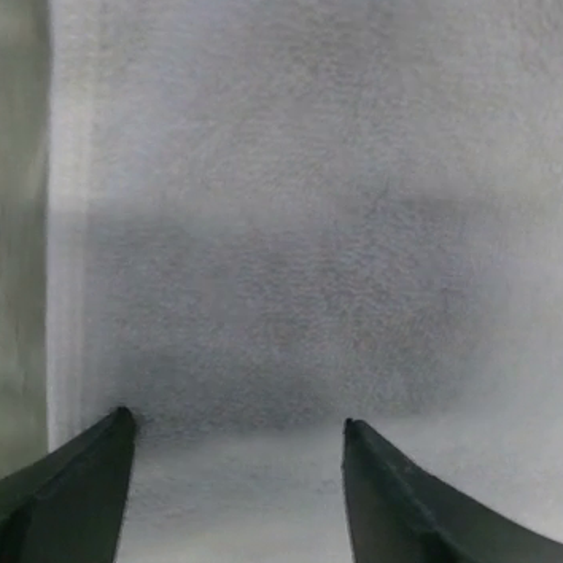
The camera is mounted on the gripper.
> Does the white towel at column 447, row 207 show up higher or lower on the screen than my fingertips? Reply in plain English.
In the image, the white towel at column 447, row 207 appears higher than the fingertips.
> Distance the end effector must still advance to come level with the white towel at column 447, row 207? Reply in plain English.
Looks like 27 mm.
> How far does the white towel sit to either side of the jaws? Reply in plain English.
Maybe 45 mm right.
